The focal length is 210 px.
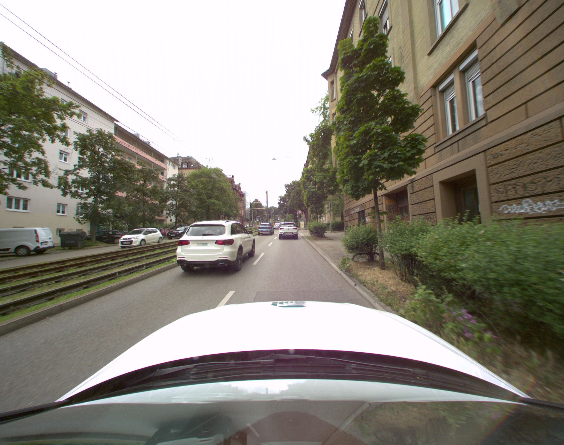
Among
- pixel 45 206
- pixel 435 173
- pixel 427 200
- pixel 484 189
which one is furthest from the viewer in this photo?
pixel 45 206

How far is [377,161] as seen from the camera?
14.8 feet

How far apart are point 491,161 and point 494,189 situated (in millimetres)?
691

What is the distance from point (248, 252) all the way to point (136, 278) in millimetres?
3847

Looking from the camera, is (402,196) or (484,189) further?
(402,196)

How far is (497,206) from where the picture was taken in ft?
16.8

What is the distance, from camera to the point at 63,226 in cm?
2187

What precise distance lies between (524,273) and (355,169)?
402 centimetres

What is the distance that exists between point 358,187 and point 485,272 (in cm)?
382

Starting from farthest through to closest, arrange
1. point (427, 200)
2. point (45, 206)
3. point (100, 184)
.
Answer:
1. point (45, 206)
2. point (100, 184)
3. point (427, 200)

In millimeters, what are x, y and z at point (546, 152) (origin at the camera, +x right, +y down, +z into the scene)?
(5088, -1325, 4126)

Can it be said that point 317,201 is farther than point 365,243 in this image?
Yes

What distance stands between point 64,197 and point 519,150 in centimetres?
2974

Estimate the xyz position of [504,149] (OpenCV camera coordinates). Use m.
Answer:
(5.04, -1.64, 4.86)

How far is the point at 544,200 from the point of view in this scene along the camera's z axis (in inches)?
164

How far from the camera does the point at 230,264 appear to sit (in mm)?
5821

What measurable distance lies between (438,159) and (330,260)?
5.04 metres

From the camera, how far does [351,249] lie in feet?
20.0

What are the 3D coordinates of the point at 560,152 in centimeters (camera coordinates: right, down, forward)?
(507, -125, 389)

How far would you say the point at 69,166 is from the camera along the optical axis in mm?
22683

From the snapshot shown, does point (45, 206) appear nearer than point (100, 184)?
No

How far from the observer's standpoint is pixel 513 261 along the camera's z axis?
176 cm

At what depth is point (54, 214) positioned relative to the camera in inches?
830
